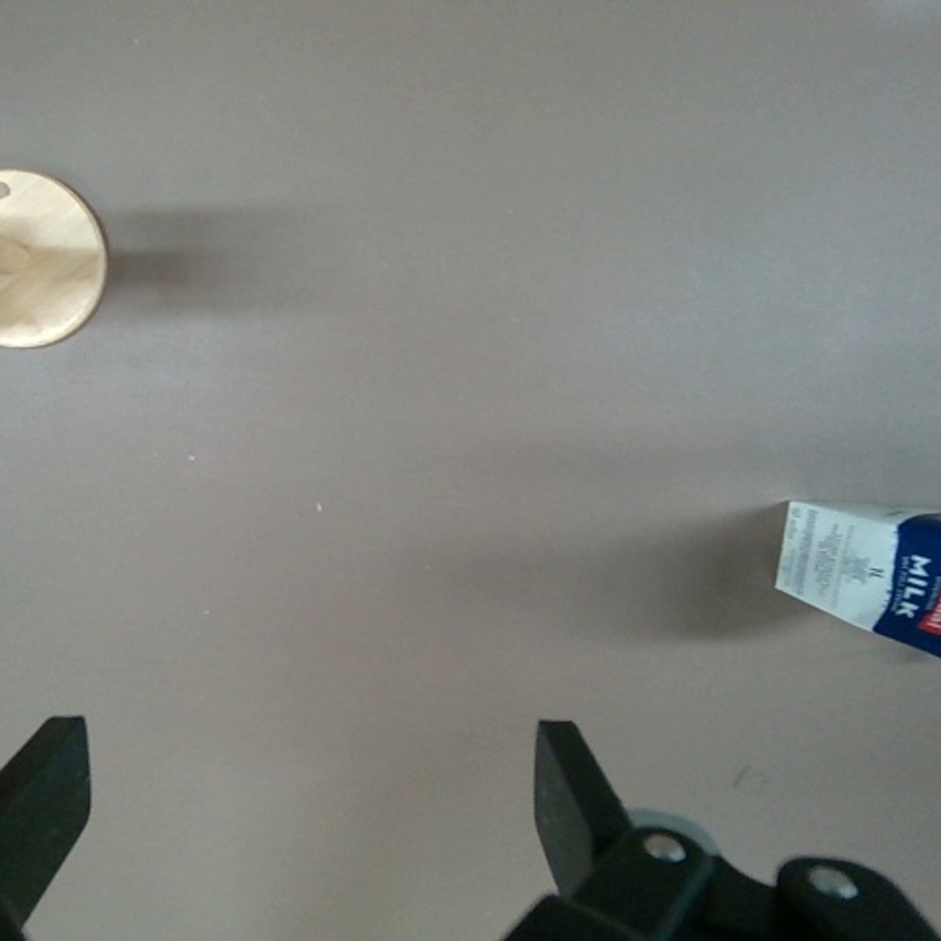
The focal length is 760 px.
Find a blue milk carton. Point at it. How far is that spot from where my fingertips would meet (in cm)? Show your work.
Where the fingertips would meet: at (311, 766), depth: about 16.4 cm
Blue milk carton: at (887, 569), depth: about 47.8 cm
Ahead = object depth - fingertip depth = 47.8 - 16.4 = 31.4 cm
Right of the fingertips: about 34.6 cm
Down from the fingertips: about -0.5 cm
Straight-line distance = sqrt(ahead^2 + right^2 + down^2) = sqrt(31.4^2 + 34.6^2 + (-0.5)^2) = 46.7 cm
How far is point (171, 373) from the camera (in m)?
0.564
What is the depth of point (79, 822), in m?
0.147
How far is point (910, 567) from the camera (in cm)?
46.3
